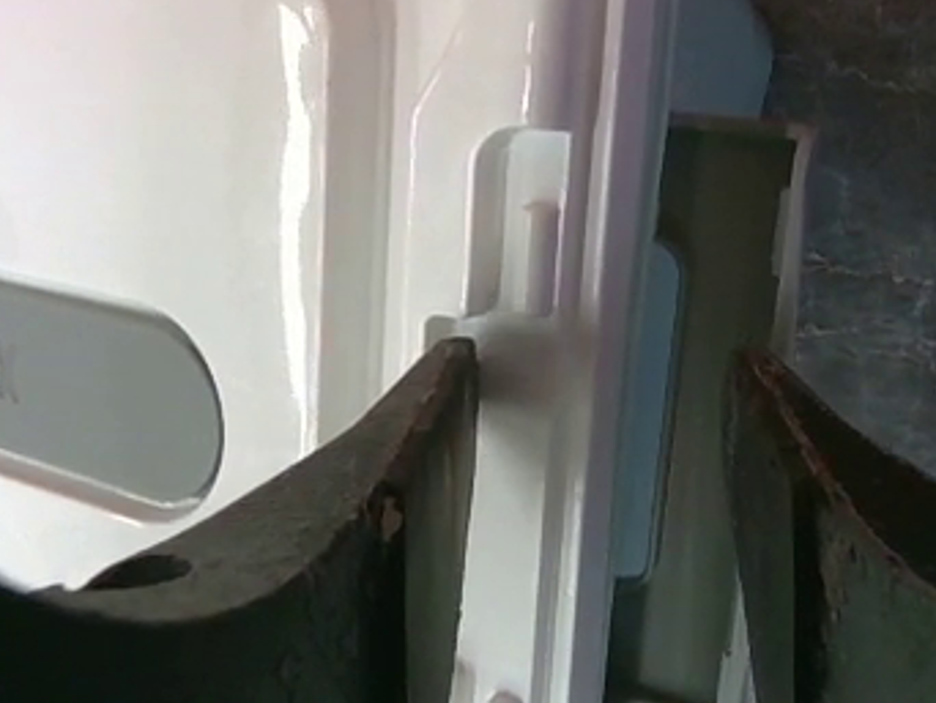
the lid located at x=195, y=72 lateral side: left
